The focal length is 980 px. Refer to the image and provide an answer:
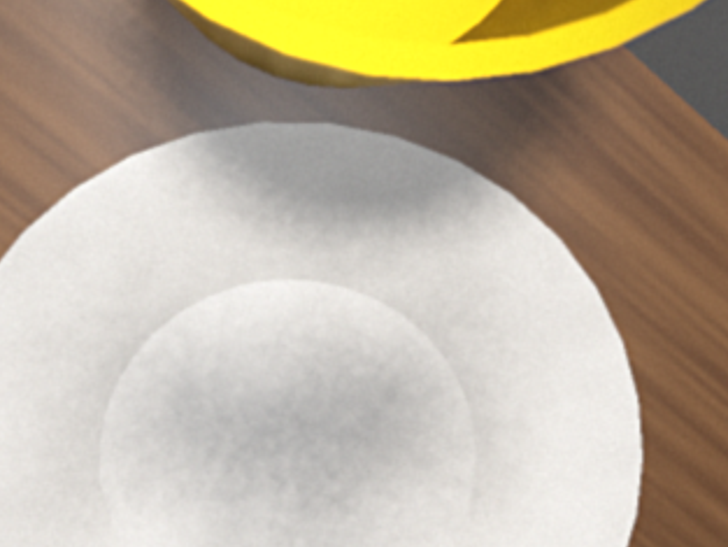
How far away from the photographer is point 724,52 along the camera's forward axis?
21.1 cm

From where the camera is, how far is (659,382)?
0.221 m

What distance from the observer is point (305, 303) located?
0.673 ft

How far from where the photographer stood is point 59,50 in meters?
0.195

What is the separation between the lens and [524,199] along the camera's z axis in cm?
21.0

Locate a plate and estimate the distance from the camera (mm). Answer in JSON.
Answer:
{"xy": [284, 457], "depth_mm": 211}

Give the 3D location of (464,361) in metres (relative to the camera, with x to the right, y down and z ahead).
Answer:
(0.021, 0.019, 0.209)

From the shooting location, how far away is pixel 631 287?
0.216m

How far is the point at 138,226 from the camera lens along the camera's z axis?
0.624 ft

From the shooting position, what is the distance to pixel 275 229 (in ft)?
0.641
